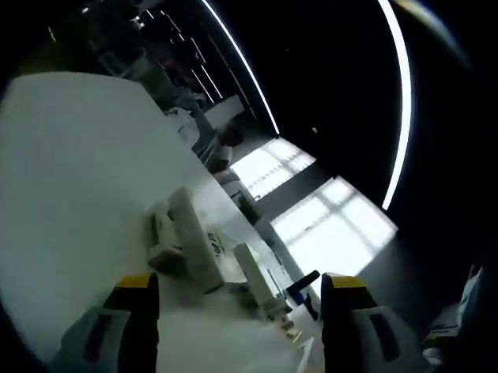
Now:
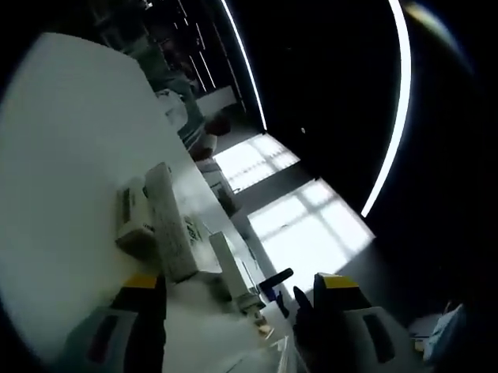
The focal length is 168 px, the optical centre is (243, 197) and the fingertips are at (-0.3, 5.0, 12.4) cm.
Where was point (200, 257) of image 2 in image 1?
[225, 269]
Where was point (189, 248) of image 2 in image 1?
[214, 262]
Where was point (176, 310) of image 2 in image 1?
[204, 319]
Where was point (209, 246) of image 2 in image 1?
[233, 258]
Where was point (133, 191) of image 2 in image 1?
[159, 216]
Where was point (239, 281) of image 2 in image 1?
[265, 288]
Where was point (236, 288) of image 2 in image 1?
[262, 295]
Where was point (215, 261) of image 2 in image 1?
[240, 271]
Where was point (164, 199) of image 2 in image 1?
[188, 221]
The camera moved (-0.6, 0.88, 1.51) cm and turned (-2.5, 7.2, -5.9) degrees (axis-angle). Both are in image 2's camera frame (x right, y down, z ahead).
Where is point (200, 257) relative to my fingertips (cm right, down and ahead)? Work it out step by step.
Match in image 1: (225, 269)
Lens distortion: small
With the camera's turn undone = (225, 269) rotated by (2.5, -7.2, 5.9) degrees = (197, 259)
Disparity in x = 197 − 200 = -3 px, too small to triangulate
Estimated depth ≈ 13.2 cm
Right of the camera ≈ -3.7 cm
Down from the camera ≈ 5.0 cm
Offset = (right, down, depth) − fingertips = (-3.7, 5.0, 13.2) − (-0.3, 5.0, 12.4) = (-3.4, 0.0, 0.8) cm
Is that point where the fingertips would close? maybe
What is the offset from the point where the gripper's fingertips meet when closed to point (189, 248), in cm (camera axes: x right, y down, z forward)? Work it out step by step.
Match in image 1: (214, 262)
Lens distortion: small
With the camera's turn undone = (214, 262) rotated by (2.5, -7.2, 5.9) degrees = (186, 251)
Disparity in x = 186 − 189 = -3 px, too small to triangulate
Estimated depth ≈ 12.3 cm
Right of the camera ≈ -4.3 cm
Down from the camera ≈ 4.0 cm
Offset = (right, down, depth) − fingertips = (-4.3, 4.0, 12.3) − (-0.3, 5.0, 12.4) = (-4.0, -1.0, -0.1) cm
Is that point where the fingertips would close? maybe
